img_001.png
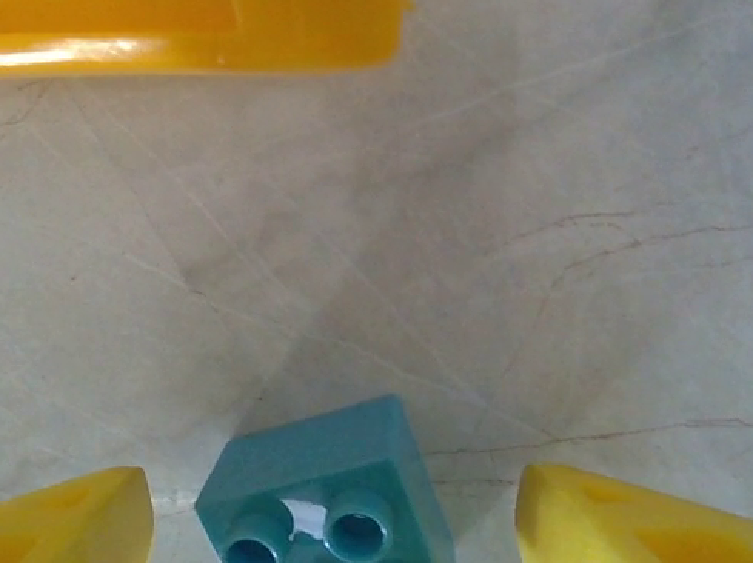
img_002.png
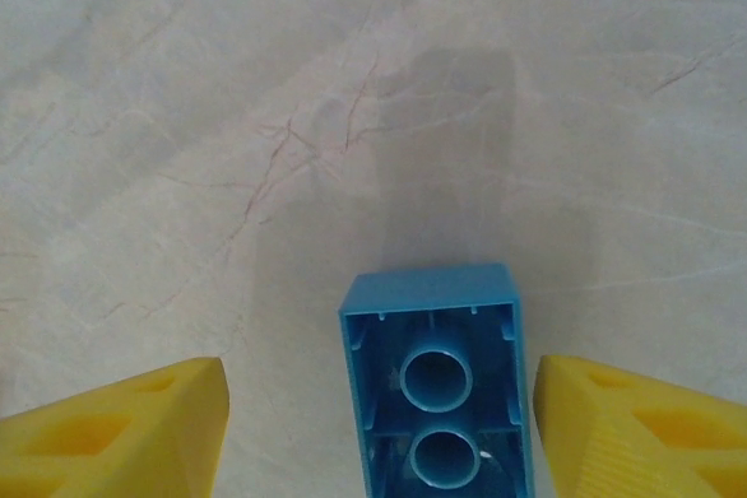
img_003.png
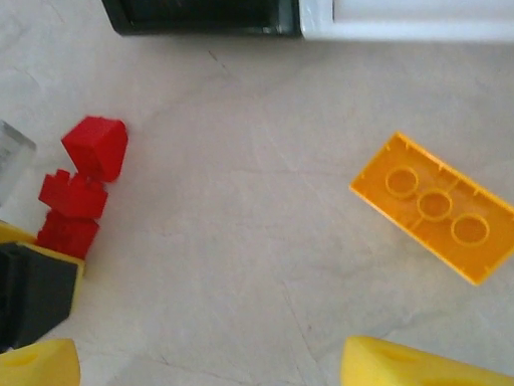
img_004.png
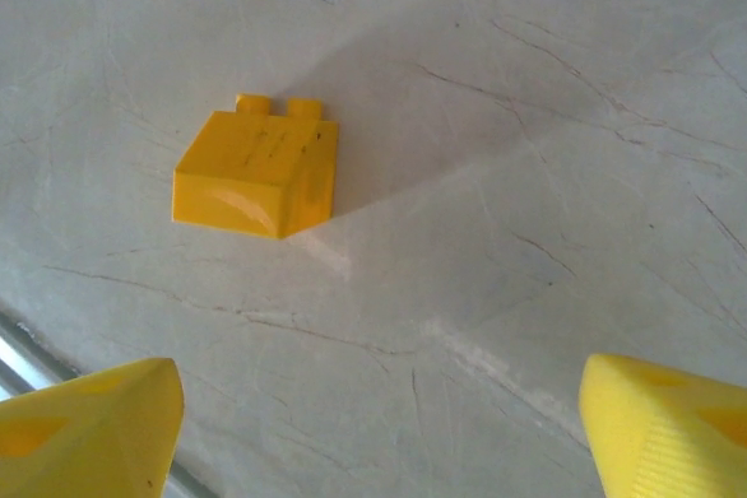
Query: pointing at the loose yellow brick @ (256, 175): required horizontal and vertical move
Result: 0.029 metres to the left and 0.024 metres up
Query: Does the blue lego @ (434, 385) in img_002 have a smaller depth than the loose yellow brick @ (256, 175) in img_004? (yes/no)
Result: yes
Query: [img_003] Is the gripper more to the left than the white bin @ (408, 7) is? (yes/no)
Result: yes
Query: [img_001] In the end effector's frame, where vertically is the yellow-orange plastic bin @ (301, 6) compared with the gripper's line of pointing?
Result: 0.070 metres up
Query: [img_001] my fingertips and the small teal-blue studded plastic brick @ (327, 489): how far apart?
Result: 0.008 metres
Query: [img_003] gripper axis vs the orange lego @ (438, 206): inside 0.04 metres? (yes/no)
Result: no
